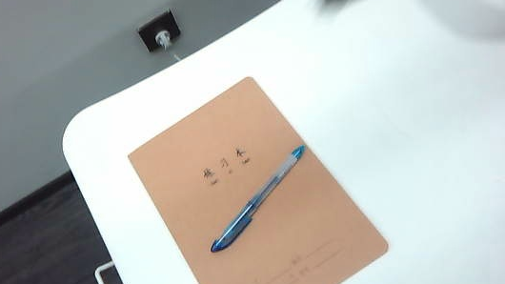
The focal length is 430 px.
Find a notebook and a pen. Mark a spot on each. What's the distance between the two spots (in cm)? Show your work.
Notebook: at (180, 181), depth: about 49.9 cm
Pen: at (258, 199), depth: about 46.6 cm
Gap in the image plane: about 8.8 cm
Depth gap = 49.9 - 46.6 = 3.3 cm
Straight-line distance = sqrt(gap in the image plane^2 + depth gap^2) = sqrt(8.8^2 + 3.3^2) = 9.4 cm
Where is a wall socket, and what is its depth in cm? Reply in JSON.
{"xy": [157, 28], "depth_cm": 98.7}
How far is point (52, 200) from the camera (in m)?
1.334
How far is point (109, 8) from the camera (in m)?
0.883
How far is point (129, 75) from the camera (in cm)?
107.8
